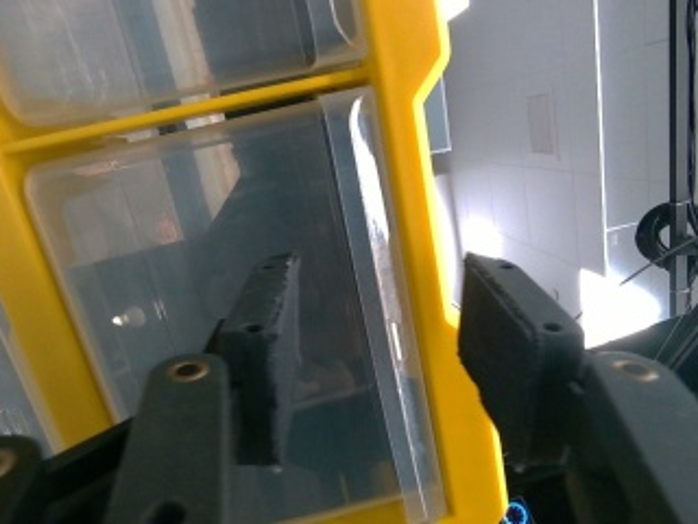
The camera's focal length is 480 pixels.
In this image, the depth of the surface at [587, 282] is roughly seven feet.
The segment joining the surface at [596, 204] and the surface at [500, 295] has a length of seven feet.
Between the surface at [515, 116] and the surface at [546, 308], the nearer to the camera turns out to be the surface at [546, 308].
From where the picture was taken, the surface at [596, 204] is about six feet away.
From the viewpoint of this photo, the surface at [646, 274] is six feet away.
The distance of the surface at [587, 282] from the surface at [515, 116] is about three feet.
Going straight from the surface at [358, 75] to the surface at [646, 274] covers six feet.
